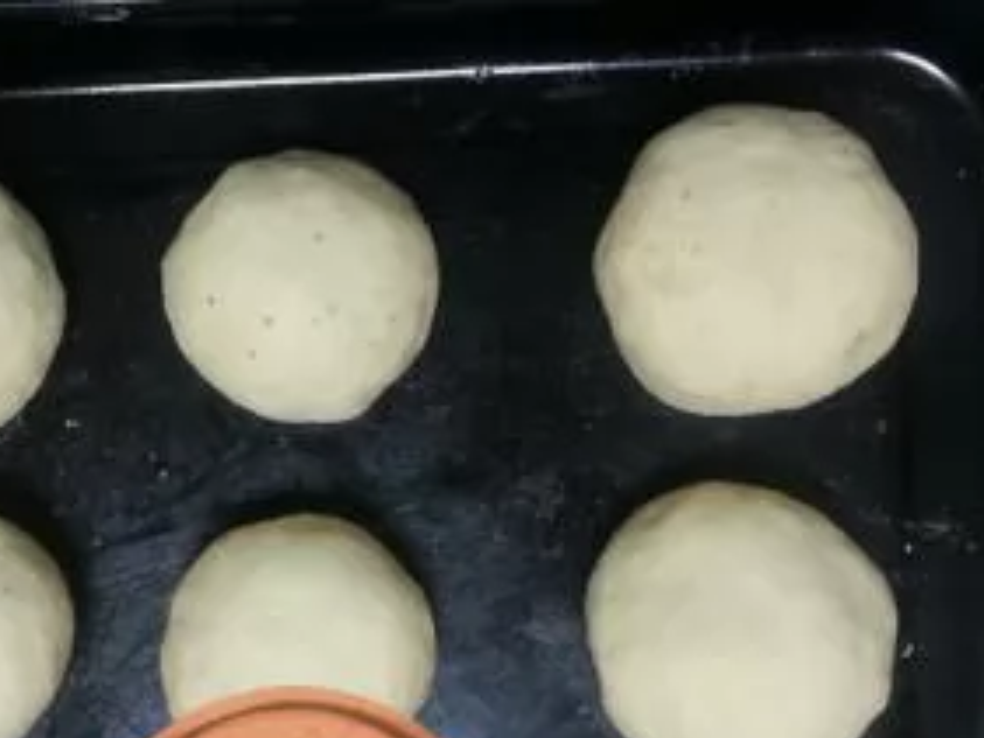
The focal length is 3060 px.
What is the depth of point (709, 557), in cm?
65.1
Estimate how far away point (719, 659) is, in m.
0.647
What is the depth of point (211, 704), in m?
0.671
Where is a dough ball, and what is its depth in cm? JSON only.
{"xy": [754, 260], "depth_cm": 64.3}
